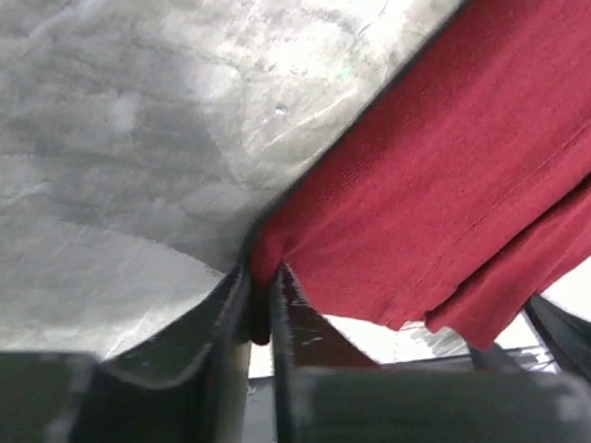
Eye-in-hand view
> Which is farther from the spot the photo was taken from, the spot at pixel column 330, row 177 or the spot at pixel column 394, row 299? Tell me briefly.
Farther: the spot at pixel column 394, row 299
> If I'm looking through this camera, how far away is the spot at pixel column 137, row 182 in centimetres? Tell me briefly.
About 10.3 cm from the camera.
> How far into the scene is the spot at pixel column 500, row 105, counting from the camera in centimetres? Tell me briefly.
Close to 14.4 cm.
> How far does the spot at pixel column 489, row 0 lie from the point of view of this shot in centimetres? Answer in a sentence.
I'd estimate 11.1 cm.
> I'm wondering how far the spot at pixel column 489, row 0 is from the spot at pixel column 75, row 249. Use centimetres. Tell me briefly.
Around 10.9 cm, point to point.
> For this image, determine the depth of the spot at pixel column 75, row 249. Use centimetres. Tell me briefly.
Close to 10.9 cm.
